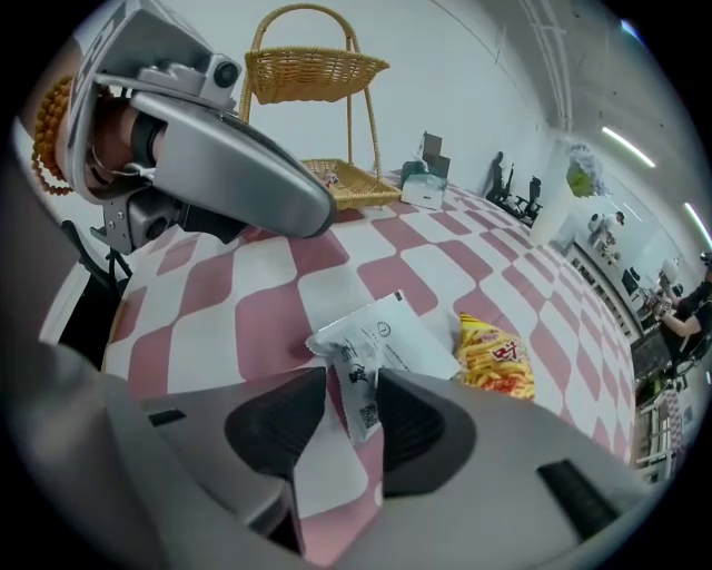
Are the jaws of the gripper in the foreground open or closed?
Partly open

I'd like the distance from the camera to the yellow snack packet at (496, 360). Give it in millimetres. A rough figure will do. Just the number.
91

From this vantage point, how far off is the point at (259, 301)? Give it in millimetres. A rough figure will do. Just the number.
146

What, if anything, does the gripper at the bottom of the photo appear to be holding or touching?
A white printed packet

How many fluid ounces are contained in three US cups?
24 fluid ounces

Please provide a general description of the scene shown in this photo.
A wide-angle view shows a table covered with a pink and white checkered cloth, on which small packets and a two-tier wicker stand are placed. A second grey gripper device, worn or held by a person with a beaded bracelet, extends from the upper left. The background is a bright room with white walls, strip lights and several people on the right.

